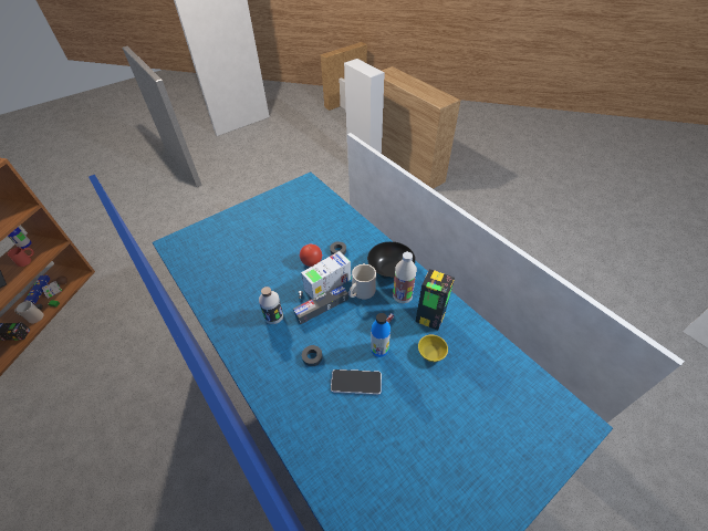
### Of the spot at pixel (319, 237) and the box at (434, 299), which one is farther from the camera?
the spot at pixel (319, 237)

### Check: the spot at pixel (289, 253) nearer than 2 m to camera?
yes

### From the camera, how far is the phone at (356, 382)?
1.15 m

